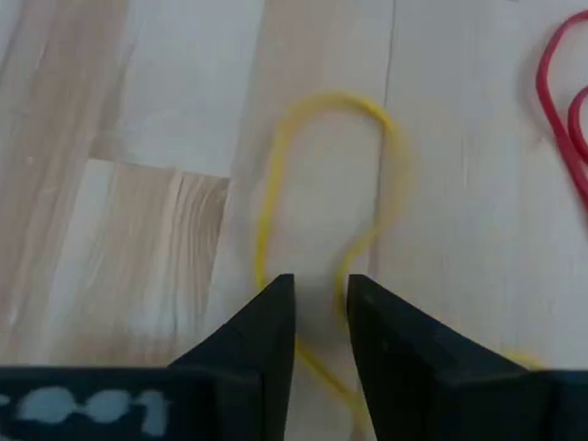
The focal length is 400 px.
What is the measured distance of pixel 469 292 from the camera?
0.110 m

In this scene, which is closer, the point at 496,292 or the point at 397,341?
the point at 397,341

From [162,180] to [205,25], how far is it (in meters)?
0.054

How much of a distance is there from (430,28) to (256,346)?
0.384ft

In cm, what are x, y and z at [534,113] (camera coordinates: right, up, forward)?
(7.5, 3.3, 12.4)

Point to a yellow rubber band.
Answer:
(273, 184)

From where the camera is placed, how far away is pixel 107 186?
0.114 m

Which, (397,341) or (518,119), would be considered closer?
(397,341)

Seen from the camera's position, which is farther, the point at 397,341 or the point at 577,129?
the point at 577,129

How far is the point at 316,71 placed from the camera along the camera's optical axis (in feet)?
0.410

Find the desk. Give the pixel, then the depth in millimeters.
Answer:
(76,184), 113 millimeters

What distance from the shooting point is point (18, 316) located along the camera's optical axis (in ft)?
0.341

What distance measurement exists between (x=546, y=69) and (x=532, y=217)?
0.049 m

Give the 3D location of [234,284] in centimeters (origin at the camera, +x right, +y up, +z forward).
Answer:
(-1.6, -1.8, 10.8)

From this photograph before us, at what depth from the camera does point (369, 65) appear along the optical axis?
126 mm

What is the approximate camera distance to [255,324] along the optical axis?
0.246ft

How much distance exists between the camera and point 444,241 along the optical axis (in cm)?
11.3

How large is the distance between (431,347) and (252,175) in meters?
0.070

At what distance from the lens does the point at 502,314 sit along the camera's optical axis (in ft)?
0.357
